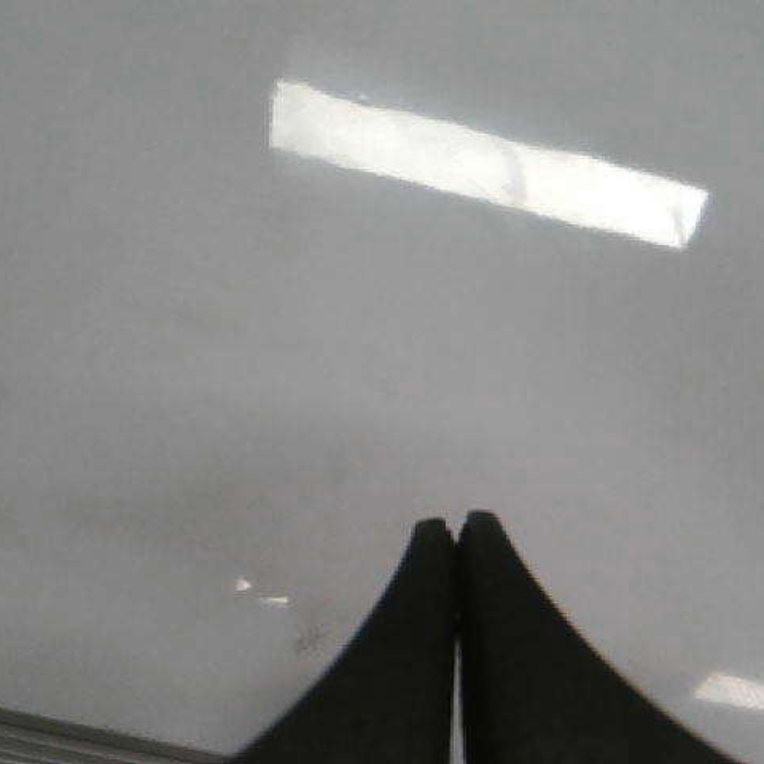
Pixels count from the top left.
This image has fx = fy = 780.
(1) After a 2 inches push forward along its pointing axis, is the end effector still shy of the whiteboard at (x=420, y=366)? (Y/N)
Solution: Y
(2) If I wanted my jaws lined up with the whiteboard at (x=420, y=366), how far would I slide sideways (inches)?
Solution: 0.3 inches to the left
